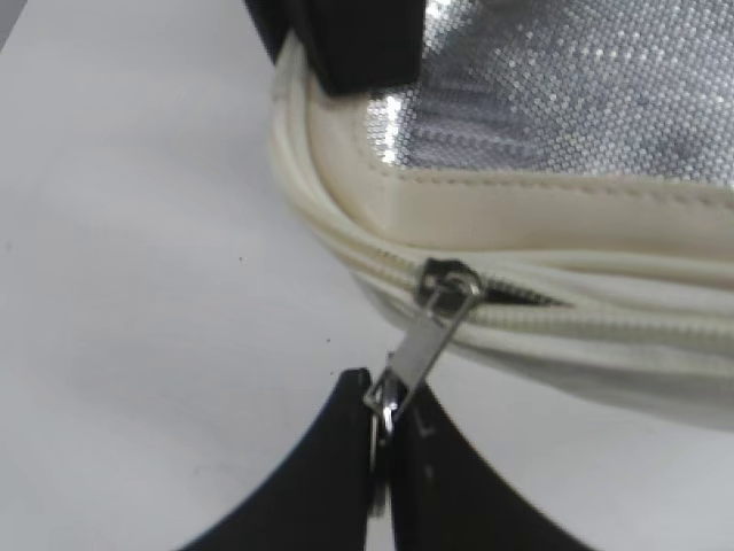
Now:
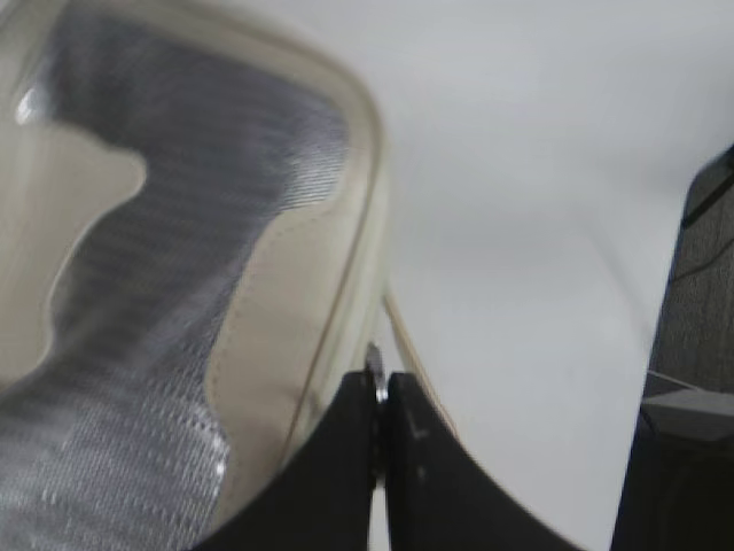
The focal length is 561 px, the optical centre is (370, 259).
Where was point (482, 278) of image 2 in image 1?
out of view
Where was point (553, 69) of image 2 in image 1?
out of view
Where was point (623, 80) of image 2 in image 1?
out of view
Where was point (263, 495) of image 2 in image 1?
on the gripper
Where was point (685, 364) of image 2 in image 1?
out of view
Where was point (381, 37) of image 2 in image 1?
out of view
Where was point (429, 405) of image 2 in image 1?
on the gripper
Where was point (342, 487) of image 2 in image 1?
on the gripper
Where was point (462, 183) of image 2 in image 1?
out of view
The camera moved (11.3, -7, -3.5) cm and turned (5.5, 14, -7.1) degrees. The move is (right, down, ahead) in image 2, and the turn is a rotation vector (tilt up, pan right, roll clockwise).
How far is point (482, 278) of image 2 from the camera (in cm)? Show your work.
Match in image 1: out of view, so can't triangulate
Estimated depth ≈ 27.4 cm
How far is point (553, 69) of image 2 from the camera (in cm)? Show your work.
Match in image 1: out of view, so can't triangulate
Estimated depth ≈ 31.9 cm
